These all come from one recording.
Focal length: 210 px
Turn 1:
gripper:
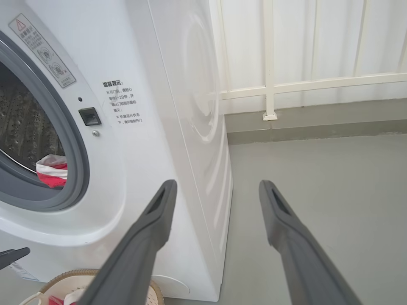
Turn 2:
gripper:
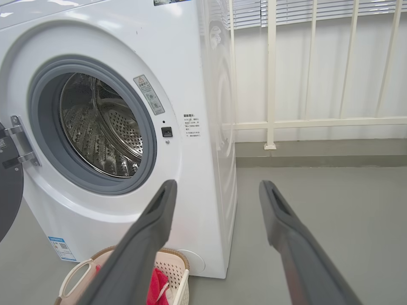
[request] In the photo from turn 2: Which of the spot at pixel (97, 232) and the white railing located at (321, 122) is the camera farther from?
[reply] The white railing located at (321, 122)
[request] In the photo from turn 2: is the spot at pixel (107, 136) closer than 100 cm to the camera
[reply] Yes
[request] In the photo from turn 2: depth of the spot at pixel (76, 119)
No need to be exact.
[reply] Approx. 66 cm
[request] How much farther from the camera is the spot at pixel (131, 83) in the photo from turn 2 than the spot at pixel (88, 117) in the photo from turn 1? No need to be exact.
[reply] 16 cm
